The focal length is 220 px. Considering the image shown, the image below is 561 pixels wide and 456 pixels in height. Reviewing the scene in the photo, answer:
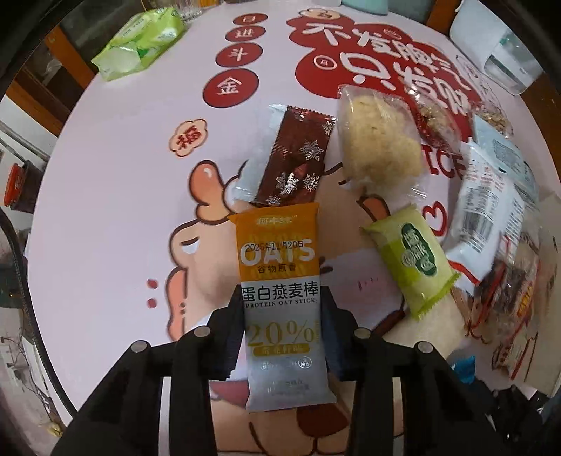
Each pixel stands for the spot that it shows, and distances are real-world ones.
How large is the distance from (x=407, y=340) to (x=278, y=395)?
91mm

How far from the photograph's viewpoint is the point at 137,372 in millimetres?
49

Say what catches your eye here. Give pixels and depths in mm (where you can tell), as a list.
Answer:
- green tissue pack (140, 42)
- green packet (414, 260): 115 mm
- brown snowflake bar (298, 158): 138 mm

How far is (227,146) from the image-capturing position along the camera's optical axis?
0.506 feet

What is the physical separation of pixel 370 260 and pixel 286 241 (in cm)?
7.1

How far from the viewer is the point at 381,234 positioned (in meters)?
0.12

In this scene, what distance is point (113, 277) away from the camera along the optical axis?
0.451 feet

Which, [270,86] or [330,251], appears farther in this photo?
[270,86]

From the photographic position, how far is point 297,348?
0.09 metres

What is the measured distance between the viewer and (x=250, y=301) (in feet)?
0.32

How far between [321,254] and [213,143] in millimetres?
119

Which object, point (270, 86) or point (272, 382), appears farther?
point (270, 86)

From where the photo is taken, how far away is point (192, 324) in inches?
5.17

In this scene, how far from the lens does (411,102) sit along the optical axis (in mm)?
164

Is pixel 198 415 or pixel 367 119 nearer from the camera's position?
pixel 198 415

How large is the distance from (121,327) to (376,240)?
0.20 metres

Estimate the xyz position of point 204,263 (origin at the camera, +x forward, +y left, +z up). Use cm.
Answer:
(13.9, 5.0, -1.7)

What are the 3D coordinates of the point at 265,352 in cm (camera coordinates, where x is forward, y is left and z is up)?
(8.9, 0.6, -5.2)
